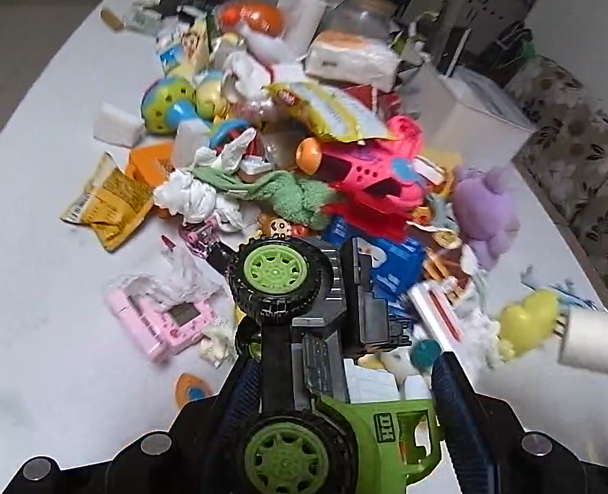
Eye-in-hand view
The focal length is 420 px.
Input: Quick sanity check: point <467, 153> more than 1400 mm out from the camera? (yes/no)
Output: no
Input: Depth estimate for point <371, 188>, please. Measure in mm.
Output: ~347 mm
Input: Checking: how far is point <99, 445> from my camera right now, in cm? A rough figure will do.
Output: ~22 cm
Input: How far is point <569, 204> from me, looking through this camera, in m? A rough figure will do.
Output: ~1.52 m
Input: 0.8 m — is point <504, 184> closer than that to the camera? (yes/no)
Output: yes
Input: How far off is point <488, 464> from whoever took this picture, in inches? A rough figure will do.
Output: ~3 in
